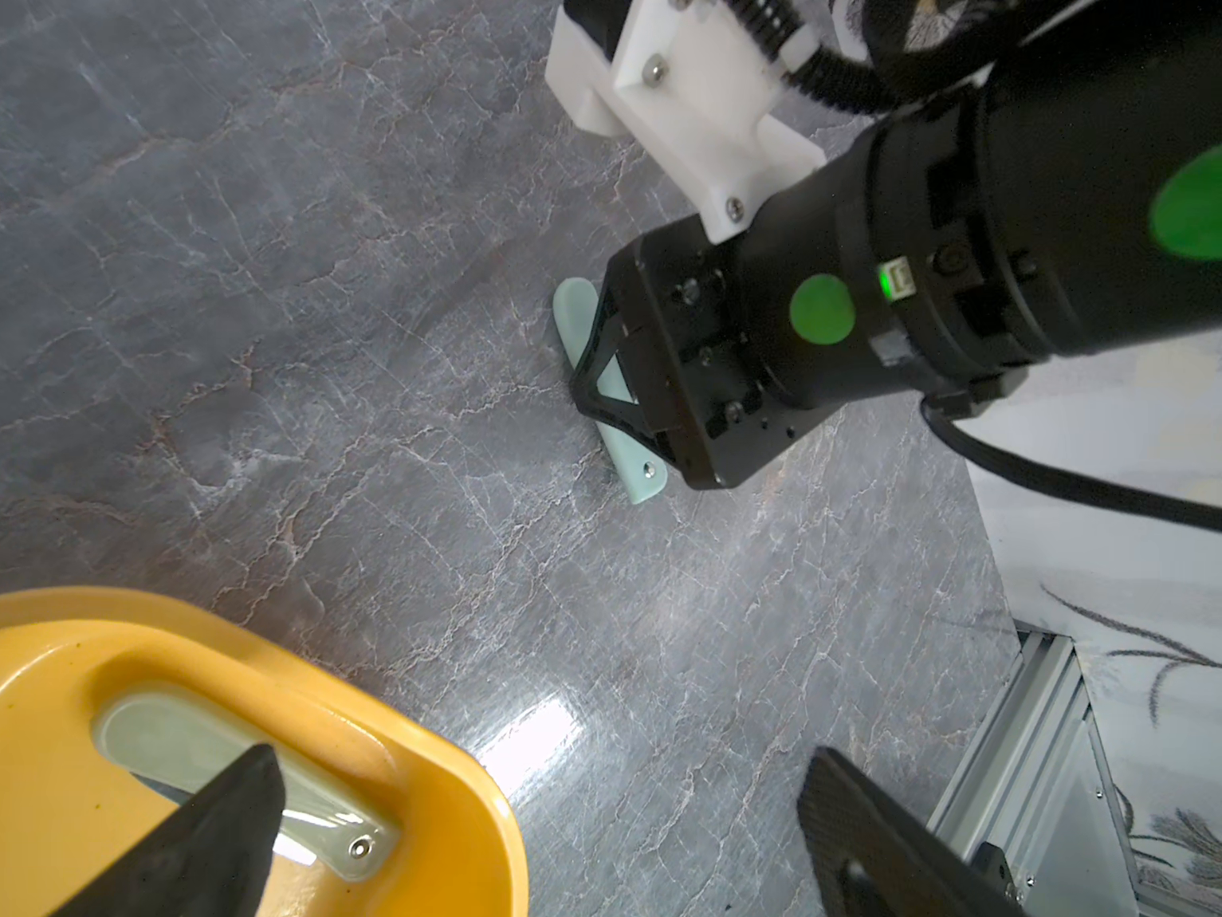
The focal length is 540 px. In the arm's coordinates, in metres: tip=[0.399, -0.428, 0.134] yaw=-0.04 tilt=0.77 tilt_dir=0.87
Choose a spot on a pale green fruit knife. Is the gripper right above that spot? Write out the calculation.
Pale green fruit knife: at (573, 320)
Going straight down, the gripper lands at: (369, 656)
Offset right in the picture: about 0.079 m
Offset up in the picture: about 0.127 m
Picture right, in the arm's axes = (cos(yaw), sin(yaw)) = (cos(-0.04), sin(-0.04)) = (0.999, -0.040)
Picture up, in the arm's axes = (-sin(yaw), cos(yaw)) = (0.040, 0.999)
Move = offset right * picture right + offset up * picture up = 0.079 * (0.999, -0.040) + 0.127 * (0.040, 0.999) = (0.084, 0.124) m
Target = tip + move = (0.399, -0.428) + (0.084, 0.124) = (0.483, -0.304) m
Length of the move = sqrt(0.084^2 + 0.124^2) = 0.150 m
Lined up (within 0.02 m)? 0.150 >= 0.02, so no
